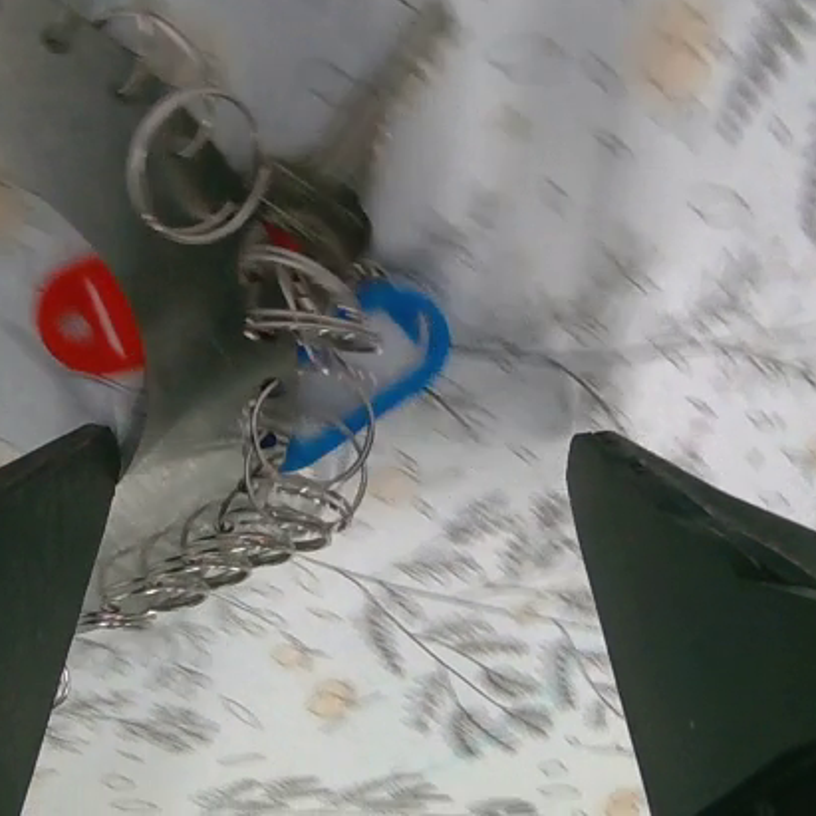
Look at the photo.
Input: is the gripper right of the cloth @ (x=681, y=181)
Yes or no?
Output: No.
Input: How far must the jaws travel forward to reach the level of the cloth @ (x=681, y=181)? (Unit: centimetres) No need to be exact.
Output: 3
